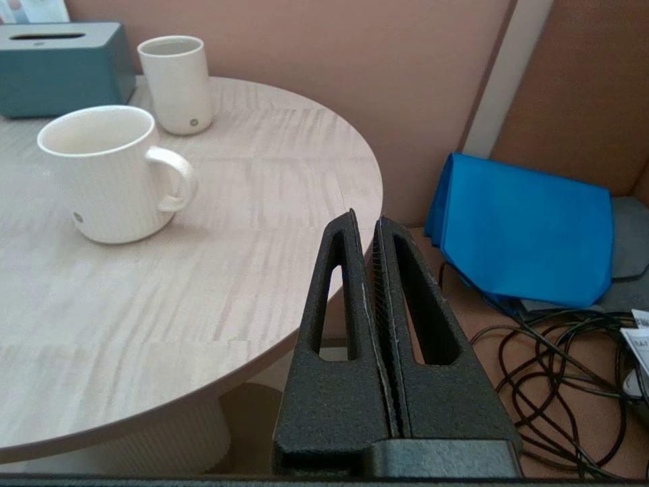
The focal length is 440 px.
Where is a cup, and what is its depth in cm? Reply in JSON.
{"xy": [110, 166], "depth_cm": 34.6}
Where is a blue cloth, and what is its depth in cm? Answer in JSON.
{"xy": [519, 225], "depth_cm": 71.8}
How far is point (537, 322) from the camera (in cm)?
67.5
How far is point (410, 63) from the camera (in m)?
0.73
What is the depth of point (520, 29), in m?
0.68
